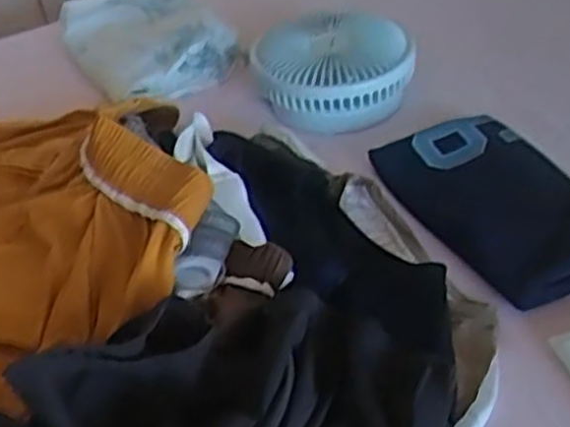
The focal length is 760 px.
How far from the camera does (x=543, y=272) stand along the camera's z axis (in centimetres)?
63.8

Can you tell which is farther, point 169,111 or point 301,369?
point 169,111

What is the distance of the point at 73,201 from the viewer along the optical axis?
24.38 inches

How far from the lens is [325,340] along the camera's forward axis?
52.6 centimetres

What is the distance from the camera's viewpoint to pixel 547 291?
62.3 cm

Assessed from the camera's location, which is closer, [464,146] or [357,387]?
[357,387]

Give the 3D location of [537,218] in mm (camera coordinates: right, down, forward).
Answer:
(234, 5, 698)

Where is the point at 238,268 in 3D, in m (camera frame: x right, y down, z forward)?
(-0.035, 0.041, 0.575)

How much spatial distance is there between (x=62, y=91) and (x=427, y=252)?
59.8 centimetres

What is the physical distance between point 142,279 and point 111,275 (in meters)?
0.04

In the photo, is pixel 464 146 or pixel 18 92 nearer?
pixel 464 146

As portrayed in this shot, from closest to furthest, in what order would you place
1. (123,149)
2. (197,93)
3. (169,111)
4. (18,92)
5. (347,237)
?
1. (123,149)
2. (347,237)
3. (169,111)
4. (197,93)
5. (18,92)

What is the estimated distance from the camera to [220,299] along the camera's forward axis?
549 millimetres

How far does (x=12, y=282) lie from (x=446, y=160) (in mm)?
422

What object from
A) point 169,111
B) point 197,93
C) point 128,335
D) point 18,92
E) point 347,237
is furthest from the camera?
point 18,92

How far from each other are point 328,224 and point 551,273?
0.652ft

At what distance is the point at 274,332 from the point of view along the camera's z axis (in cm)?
51.8

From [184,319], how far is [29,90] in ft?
2.19

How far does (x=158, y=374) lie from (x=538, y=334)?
29.8 centimetres

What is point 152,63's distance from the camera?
0.93m

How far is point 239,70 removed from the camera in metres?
0.96

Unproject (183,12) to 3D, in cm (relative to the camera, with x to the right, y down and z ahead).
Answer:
(-13.8, -27.4, 105.2)

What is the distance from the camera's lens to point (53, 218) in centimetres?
61.8
